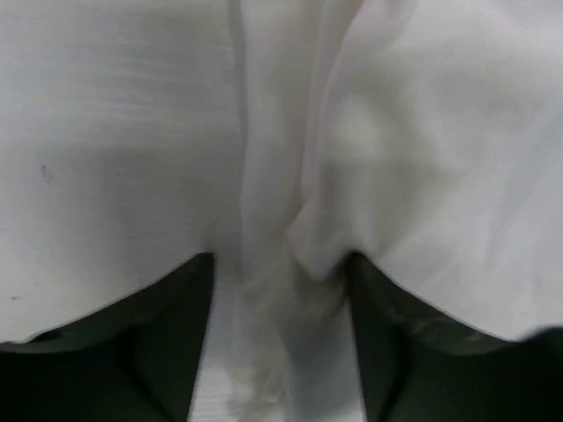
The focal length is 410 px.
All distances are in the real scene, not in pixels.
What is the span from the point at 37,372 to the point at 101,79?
0.089 meters

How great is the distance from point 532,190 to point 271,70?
0.102 metres

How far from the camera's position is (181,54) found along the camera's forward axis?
11.6 cm

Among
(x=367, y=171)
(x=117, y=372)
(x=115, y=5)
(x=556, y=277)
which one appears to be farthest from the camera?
(x=556, y=277)

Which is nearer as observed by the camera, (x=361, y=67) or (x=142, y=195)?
(x=361, y=67)

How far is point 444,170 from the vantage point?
13.2 centimetres

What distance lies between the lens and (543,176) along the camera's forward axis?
5.57 inches

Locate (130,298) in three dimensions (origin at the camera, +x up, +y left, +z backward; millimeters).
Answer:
(-21, 37, -100)

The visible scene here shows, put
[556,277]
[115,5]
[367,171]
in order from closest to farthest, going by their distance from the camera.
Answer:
[115,5]
[367,171]
[556,277]

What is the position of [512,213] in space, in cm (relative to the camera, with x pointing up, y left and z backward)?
(-0.1, -8.4, -14.6)

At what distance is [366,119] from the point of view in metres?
0.123

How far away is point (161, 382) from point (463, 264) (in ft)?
0.368

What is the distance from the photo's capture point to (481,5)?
11.2 cm

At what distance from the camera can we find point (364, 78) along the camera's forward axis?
0.381 ft

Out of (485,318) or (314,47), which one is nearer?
(314,47)

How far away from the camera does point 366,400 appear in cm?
11.1

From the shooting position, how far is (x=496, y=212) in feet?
0.474

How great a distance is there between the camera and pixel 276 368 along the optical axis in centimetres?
15.7

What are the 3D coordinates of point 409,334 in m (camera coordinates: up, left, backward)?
(-0.023, -0.024, -0.074)

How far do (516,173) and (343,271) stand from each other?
0.225 ft

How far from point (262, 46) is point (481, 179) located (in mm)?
84

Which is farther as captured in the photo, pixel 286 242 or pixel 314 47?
pixel 286 242
